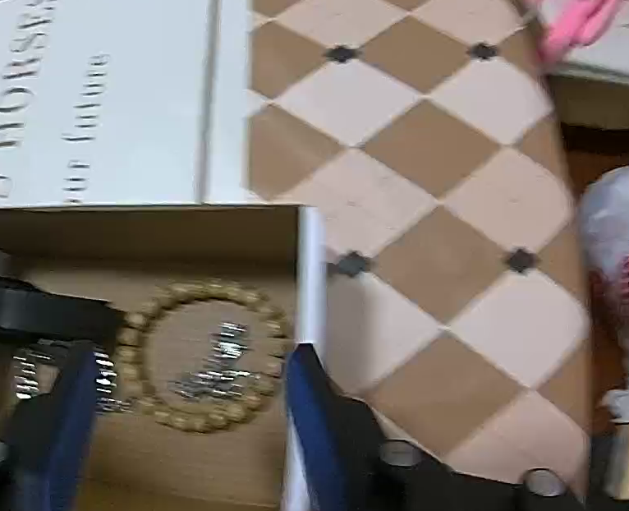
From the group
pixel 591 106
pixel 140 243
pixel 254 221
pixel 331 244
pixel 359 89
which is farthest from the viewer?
pixel 591 106

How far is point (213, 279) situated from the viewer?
0.23m

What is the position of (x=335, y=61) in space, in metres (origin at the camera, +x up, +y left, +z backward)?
(0.108, -0.015, -0.272)

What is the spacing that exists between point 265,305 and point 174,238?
5.2 centimetres

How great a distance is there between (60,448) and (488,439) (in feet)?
0.63

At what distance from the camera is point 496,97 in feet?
0.85

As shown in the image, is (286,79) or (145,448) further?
(286,79)

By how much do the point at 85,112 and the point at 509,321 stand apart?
0.860 ft

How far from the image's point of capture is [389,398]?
0.730ft

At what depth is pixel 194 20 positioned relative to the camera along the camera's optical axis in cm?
28.7

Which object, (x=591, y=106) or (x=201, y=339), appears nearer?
(x=201, y=339)

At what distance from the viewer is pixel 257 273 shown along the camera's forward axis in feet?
0.78

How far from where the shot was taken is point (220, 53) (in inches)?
10.95

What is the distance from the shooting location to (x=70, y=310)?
20.4 centimetres

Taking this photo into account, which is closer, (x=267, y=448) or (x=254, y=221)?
(x=254, y=221)

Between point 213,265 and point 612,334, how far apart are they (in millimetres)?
639

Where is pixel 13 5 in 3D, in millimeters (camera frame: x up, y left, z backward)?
(198, 225, -309)

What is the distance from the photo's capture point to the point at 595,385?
2.051 feet

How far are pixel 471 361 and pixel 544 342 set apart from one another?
0.04 meters

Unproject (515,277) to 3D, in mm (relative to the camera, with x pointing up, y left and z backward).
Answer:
(-11, -99, -234)

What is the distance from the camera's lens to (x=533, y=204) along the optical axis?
243 millimetres

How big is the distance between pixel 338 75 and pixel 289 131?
0.04 meters

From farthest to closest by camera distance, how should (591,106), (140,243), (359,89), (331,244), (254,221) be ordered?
(591,106) > (359,89) > (331,244) > (140,243) > (254,221)
